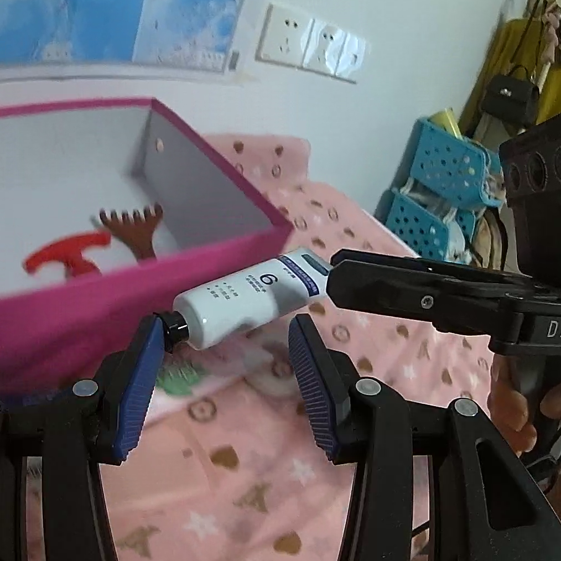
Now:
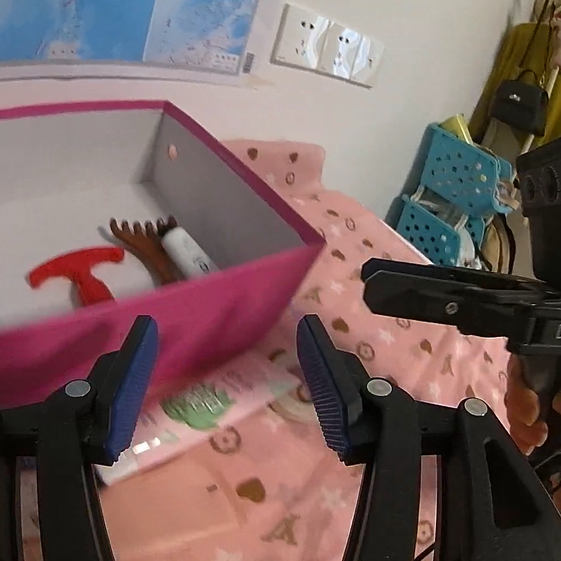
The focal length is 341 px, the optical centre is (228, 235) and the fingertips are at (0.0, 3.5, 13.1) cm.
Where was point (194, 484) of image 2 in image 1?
[171, 448]
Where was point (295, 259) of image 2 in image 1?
[263, 240]
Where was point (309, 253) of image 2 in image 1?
[277, 235]
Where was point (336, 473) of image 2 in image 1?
[307, 447]
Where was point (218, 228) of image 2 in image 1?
[200, 216]
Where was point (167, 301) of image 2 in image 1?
[148, 274]
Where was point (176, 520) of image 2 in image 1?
[153, 482]
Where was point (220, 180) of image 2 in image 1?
[203, 172]
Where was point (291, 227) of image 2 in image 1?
[263, 212]
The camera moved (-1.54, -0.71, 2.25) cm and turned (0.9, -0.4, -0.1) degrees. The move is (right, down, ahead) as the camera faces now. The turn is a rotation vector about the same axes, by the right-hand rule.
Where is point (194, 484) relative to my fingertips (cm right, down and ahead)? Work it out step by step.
Match in image 1: (171, 448)
Lens distortion: too large to triangulate
Depth by eye: about 15.9 cm
Right of the camera: about -2.0 cm
Down from the camera: about 14.4 cm
Offset = (right, down, depth) - fingertips = (-2.0, 14.4, 15.9) - (0.0, 3.5, 13.1) = (-2.0, 10.9, 2.8) cm
Would the fingertips close on that exact spot? no
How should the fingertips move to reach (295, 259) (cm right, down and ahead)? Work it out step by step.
Match in image 1: (263, 240)
Lens distortion: small
Without the rotation = (263, 240) rotated by (-0.9, 0.4, 0.1) degrees = (265, 245)
Disparity in x = 265 - 295 = -30 px
Pixels from centre = 265 - 228 = 37 px
Depth = (focal length * move right - pixels from centre * move ahead) / disparity = (341 * (-1.54) - 37 * 2.25) / (-30) = (-525.14 - 83.25) / (-30) = -608.39 / (-30) = 20.3 cm
Right of the camera = (x - centre x) * depth / focal length = (295 - 228) * 20.3 / 341 = 4.0 cm
Down from the camera = (y - centre y) * depth / focal length = (259 - 235) * 20.3 / 341 = 1.4 cm
Offset = (right, down, depth) - fingertips = (4.0, 1.4, 20.3) - (0.0, 3.5, 13.1) = (4.0, -2.1, 7.2) cm
Would the fingertips close on that exact spot? no
